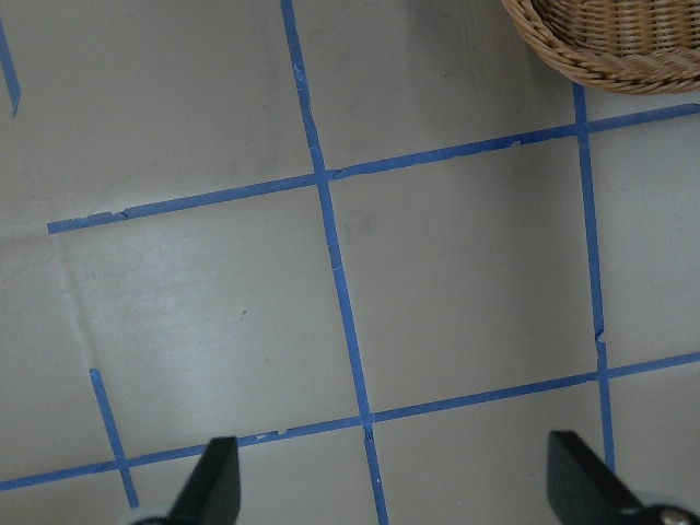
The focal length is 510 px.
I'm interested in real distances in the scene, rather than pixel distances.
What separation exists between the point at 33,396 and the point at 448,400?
15.75 inches

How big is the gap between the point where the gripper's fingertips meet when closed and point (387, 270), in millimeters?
315

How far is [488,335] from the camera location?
0.486 metres

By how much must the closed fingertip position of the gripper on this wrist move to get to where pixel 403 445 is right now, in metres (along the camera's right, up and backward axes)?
(0.039, -0.124, -0.346)

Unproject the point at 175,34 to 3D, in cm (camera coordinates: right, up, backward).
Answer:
(-14.8, 19.1, -42.6)

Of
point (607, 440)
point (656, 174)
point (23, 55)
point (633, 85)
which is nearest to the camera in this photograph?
point (633, 85)

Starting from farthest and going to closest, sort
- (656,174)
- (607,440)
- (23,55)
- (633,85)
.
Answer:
1. (607,440)
2. (656,174)
3. (23,55)
4. (633,85)

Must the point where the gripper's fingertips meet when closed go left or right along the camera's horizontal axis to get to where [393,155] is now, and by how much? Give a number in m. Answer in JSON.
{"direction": "right", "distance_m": 0.024}

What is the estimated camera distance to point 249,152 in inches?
17.57

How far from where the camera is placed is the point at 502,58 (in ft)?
1.434

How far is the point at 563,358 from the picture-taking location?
0.493 m

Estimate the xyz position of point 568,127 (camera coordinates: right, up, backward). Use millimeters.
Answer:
(191, 120, -450)

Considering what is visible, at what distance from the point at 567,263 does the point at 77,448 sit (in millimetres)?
505

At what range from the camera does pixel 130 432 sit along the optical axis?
19.48 inches

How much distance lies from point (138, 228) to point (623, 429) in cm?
50.8

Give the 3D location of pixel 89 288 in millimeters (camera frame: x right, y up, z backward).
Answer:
(-241, -24, -466)

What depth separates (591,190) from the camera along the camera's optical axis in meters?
0.462

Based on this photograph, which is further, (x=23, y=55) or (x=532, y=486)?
(x=532, y=486)

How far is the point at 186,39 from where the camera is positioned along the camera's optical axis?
1.402ft

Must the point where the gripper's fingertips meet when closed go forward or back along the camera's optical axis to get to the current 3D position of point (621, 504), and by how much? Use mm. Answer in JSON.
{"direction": "back", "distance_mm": 51}

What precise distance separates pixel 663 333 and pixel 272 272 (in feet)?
1.245

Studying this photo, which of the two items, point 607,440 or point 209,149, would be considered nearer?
point 209,149

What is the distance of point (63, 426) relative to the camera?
492 millimetres

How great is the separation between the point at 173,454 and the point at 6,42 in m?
0.399

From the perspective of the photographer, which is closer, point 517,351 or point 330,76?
point 330,76

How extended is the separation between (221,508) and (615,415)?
48.9cm

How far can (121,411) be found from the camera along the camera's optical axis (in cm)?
49.0
